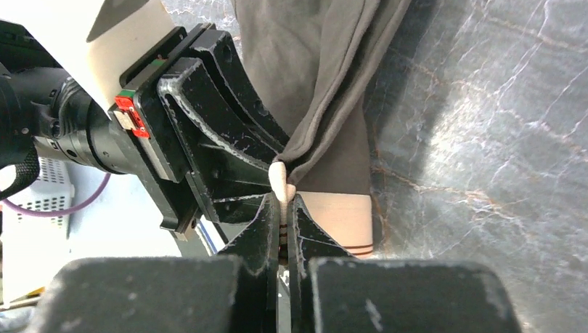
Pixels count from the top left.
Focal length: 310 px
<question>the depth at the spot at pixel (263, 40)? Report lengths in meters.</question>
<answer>approx. 0.231 meters</answer>
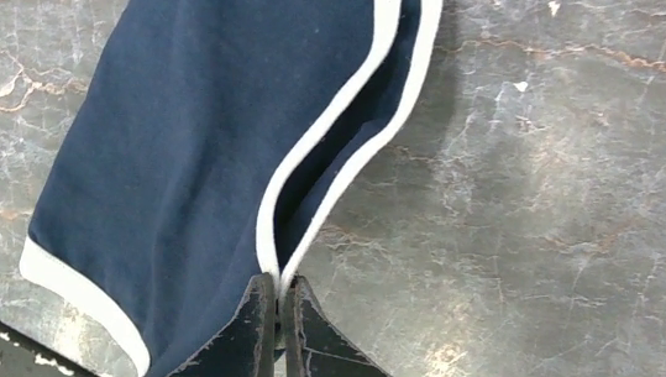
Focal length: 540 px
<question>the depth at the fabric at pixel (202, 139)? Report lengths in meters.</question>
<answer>approx. 0.201 meters</answer>
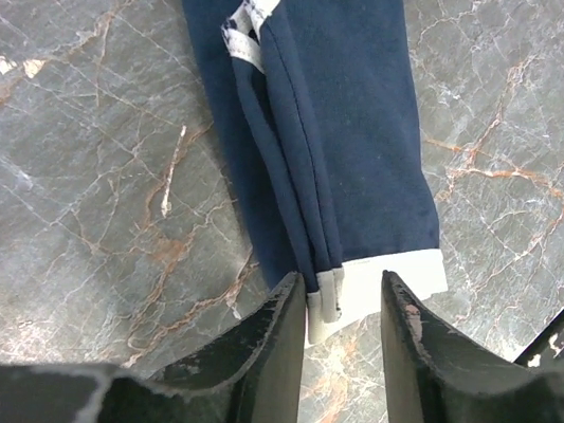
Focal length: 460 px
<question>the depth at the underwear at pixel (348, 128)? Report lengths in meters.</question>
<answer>approx. 0.183 meters</answer>
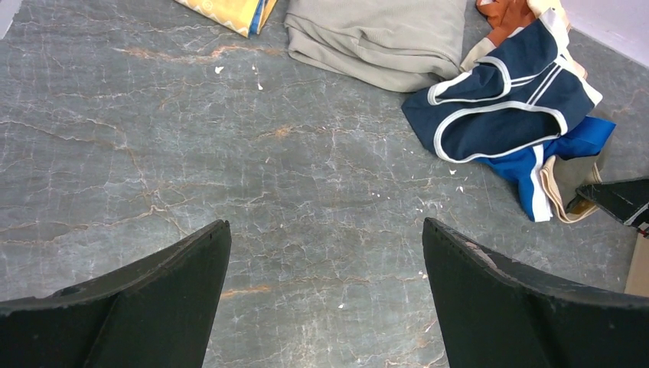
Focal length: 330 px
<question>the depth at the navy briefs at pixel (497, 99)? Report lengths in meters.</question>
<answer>approx. 0.430 meters</answer>
